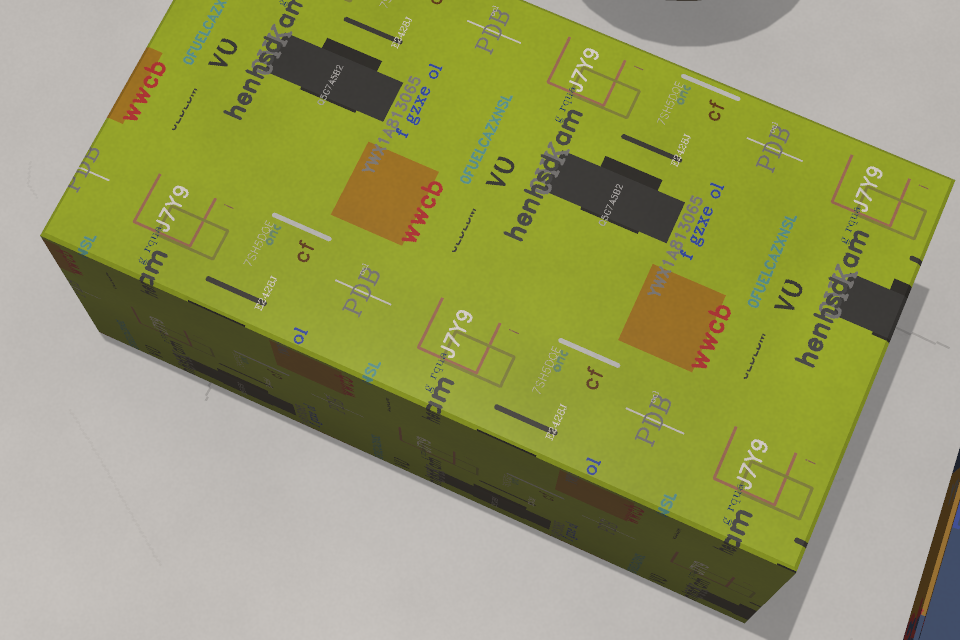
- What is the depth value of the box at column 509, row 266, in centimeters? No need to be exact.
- About 36 centimetres
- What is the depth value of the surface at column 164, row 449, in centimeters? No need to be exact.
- About 42 centimetres
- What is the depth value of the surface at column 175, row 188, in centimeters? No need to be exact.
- About 36 centimetres
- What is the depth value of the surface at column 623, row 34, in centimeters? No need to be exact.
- About 45 centimetres
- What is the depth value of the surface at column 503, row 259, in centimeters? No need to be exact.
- About 36 centimetres
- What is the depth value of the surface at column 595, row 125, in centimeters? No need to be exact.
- About 37 centimetres
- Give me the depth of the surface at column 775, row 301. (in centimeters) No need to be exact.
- About 36 centimetres
